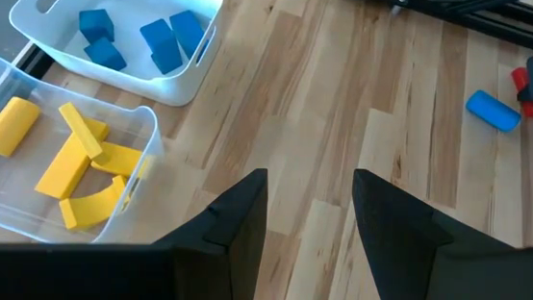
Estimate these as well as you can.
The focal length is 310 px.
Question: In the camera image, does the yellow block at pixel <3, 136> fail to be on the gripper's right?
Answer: Yes.

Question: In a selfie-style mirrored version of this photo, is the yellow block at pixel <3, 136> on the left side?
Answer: No.

